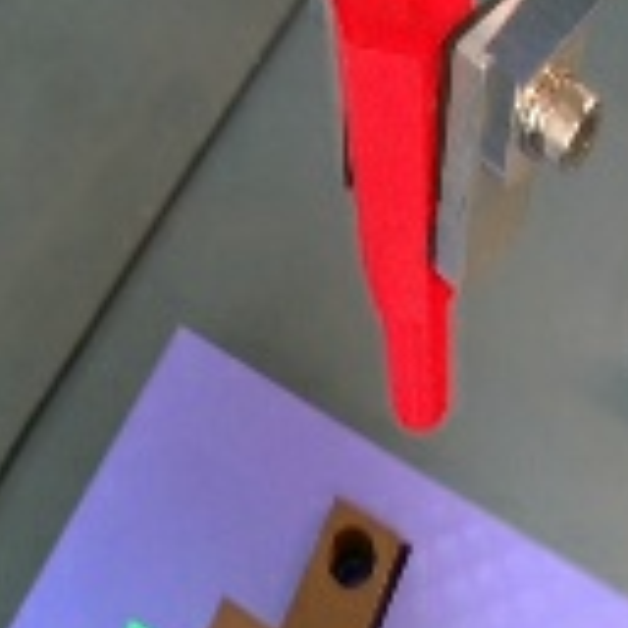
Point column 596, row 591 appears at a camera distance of 292 mm.
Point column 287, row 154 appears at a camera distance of 474 mm.
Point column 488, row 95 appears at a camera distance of 116 mm.
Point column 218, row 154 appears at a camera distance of 479 mm.
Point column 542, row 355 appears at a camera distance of 398 mm.
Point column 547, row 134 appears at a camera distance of 114 mm.
